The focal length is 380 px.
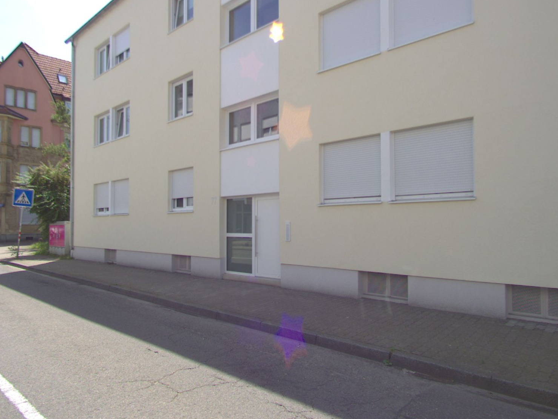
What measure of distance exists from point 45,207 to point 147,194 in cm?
835

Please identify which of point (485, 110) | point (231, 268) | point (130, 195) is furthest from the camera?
point (130, 195)

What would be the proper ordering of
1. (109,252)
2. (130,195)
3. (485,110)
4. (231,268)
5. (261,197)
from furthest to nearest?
(109,252)
(130,195)
(231,268)
(261,197)
(485,110)

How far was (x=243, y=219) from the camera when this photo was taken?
10.00 m

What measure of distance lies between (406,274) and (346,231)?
137 cm

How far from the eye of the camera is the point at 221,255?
999 centimetres

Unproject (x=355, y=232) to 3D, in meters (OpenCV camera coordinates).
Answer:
(1.49, 0.44, 7.53)

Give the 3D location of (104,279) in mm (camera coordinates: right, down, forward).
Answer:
(-5099, 1986, 10639)

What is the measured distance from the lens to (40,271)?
1240 cm

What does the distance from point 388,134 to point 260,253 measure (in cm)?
409

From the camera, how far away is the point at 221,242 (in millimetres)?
10009

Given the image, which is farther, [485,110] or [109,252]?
[109,252]

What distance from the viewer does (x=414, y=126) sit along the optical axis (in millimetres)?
6879

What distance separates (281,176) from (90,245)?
33.1 feet

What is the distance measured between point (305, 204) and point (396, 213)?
1.98 metres

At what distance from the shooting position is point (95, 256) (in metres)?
14.7

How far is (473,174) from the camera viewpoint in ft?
21.1

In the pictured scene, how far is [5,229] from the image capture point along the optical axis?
30487 mm

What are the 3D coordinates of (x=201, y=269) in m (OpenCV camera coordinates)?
(-2.17, 1.63, 10.44)

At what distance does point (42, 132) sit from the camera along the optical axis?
32.7m

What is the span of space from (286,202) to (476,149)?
150 inches

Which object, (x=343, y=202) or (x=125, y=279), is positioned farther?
(x=125, y=279)

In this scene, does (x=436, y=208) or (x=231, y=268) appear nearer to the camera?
(x=436, y=208)
